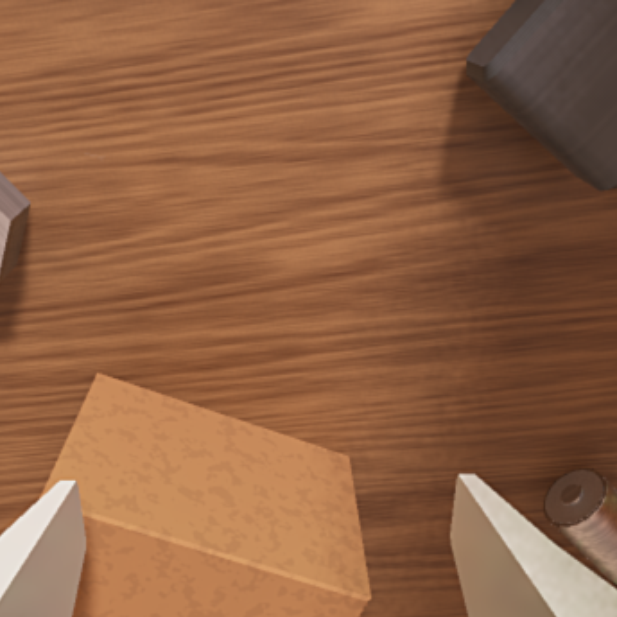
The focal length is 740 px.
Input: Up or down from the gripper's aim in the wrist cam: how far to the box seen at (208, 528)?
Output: down by 21 mm
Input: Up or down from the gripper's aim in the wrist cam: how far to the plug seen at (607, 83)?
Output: up by 77 mm
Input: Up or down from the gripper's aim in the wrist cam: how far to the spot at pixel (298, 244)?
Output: up by 32 mm
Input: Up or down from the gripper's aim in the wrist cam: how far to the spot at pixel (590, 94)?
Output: up by 75 mm
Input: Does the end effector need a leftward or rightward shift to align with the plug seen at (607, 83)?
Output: right
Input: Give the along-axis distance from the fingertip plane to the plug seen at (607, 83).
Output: 46 mm
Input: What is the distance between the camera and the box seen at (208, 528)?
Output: 176 mm
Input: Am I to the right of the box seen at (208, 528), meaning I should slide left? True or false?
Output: true
